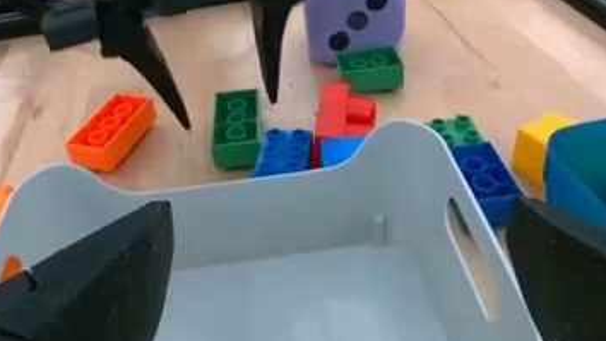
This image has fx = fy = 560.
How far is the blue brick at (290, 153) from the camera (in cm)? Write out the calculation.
Physical size ≈ 2.9 cm
Endpoints: (260, 152), (308, 155)
Size in the image = √((308 − 260)² + (155 − 152)²) = 48 px
Distance from the camera = focal length × physical size ÷ size in the image = 560 × 2.9 ÷ 48 = 33.8 cm
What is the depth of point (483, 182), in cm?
31.1
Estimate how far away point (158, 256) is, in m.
0.095
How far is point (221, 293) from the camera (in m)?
0.286
